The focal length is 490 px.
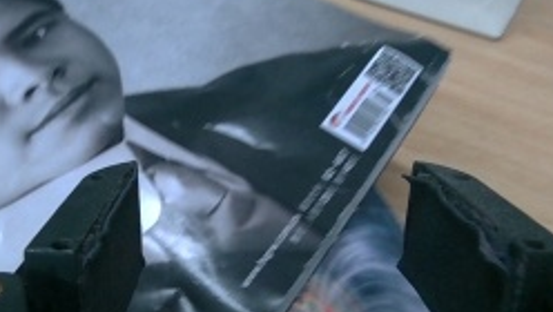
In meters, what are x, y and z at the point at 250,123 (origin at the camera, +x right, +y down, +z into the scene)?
(-0.008, -0.009, 0.140)

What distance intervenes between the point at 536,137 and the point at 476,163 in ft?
0.098

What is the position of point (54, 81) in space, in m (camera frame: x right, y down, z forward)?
(-0.074, -0.025, 0.156)

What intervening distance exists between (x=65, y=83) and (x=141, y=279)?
9.0cm

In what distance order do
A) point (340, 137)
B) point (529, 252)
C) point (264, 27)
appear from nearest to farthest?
point (529, 252), point (340, 137), point (264, 27)

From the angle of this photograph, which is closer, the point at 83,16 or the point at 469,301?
the point at 469,301

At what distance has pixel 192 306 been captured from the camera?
10.7cm

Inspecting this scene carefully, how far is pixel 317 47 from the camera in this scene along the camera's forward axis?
0.515 feet

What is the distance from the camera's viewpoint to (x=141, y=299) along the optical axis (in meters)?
0.091

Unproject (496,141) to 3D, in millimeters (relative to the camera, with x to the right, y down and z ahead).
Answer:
(90, -6, 210)

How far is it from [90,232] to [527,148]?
0.189 m

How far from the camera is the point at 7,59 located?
164 millimetres

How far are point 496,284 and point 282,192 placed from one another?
2.44 inches

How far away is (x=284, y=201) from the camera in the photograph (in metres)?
0.127

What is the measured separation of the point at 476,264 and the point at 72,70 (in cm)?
13.6

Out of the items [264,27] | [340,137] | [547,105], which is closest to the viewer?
[340,137]

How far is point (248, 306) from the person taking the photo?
11.1 cm

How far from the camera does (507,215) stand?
3.21 inches

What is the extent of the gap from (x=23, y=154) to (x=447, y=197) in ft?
0.382

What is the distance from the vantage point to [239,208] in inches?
4.89

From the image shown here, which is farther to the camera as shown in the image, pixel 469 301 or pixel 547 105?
pixel 547 105

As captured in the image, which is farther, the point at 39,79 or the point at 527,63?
the point at 527,63

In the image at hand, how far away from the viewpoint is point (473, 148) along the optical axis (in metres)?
0.208
